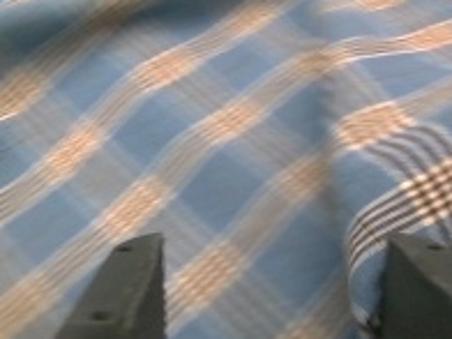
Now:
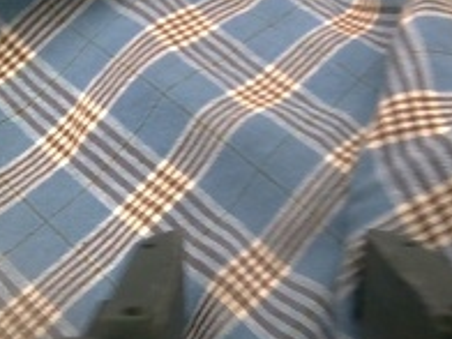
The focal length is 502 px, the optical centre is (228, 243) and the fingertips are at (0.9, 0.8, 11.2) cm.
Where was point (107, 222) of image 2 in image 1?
[101, 226]
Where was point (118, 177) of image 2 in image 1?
[112, 190]
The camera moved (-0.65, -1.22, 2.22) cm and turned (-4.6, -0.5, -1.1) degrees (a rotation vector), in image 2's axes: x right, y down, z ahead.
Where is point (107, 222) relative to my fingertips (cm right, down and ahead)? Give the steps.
Same point in image 1: (101, 226)
Lens distortion: small
Corrected for the turn = (101, 226) rotated by (4.6, 0.5, 1.1) degrees = (106, 183)
Shift in y = 183 - 222 = -39 px
Pixels from centre = 183 - 243 = -60 px
Depth = (focal length * move down - pixels from centre * move ahead) / shift = (502 * (-1.22) - (-60) * 2.22) / (-39) = (-612.44 - (-133.2)) / (-39) = -479.24 / (-39) = 12.3 cm
Right of the camera = (x - centre x) * depth / focal length = (107 - 228) * 12.3 / 502 = -3.0 cm
Down from the camera = (y - centre y) * depth / focal length = (222 - 243) * 12.3 / 502 = -0.5 cm
From the fingertips = (right, down, depth) - fingertips = (-3.0, -0.5, 12.3) - (0.9, 0.8, 11.2) = (-3.9, -1.3, 1.1) cm
Between the fingers? maybe
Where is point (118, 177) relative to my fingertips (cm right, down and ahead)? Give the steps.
Same point in image 1: (112, 190)
Lens distortion: small
Corrected for the turn = (112, 190) rotated by (4.6, 0.5, 1.1) degrees = (117, 147)
Shift in y = 147 - 177 = -30 px
Pixels from centre = 147 - 243 = -96 px
Depth = (focal length * move down - pixels from centre * move ahead) / shift = (502 * (-1.22) - (-96) * 2.22) / (-30) = (-612.44 - (-213.12)) / (-30) = -399.32 / (-30) = 13.3 cm
Right of the camera = (x - centre x) * depth / focal length = (118 - 228) * 13.3 / 502 = -2.9 cm
Down from the camera = (y - centre y) * depth / focal length = (177 - 243) * 13.3 / 502 = -1.7 cm
From the fingertips = (right, down, depth) - fingertips = (-2.9, -1.7, 13.3) - (0.9, 0.8, 11.2) = (-3.8, -2.5, 2.1) cm
Between the fingers? no
